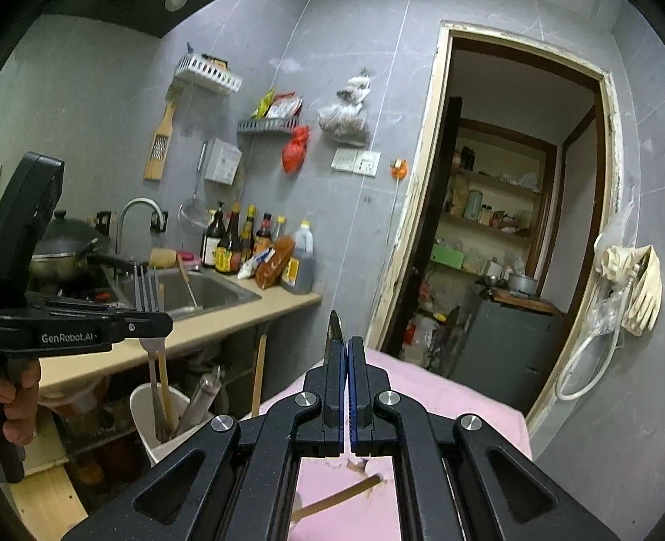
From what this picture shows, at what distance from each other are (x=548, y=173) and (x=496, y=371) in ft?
5.088

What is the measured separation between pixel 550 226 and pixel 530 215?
0.809 ft

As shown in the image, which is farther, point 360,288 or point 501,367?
point 501,367

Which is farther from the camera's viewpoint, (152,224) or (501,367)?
(501,367)

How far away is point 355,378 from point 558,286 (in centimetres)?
168.1

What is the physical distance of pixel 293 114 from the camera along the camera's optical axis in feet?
3.088

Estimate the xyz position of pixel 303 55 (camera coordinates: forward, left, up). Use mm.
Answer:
(948, 143, 1004)

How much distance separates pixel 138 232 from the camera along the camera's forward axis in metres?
0.768

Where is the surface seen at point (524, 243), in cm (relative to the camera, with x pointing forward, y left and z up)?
(170.3, -150.7, 22.3)

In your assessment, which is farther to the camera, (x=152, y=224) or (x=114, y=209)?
(x=152, y=224)

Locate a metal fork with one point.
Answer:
(146, 289)

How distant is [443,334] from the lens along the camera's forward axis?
1664 mm

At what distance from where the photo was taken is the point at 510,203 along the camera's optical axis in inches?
68.55

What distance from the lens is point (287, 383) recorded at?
109.7 cm

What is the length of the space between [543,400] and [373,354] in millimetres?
703

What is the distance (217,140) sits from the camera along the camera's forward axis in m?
0.921

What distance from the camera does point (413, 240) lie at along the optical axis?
0.886m

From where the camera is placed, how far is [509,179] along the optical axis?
5.537 ft
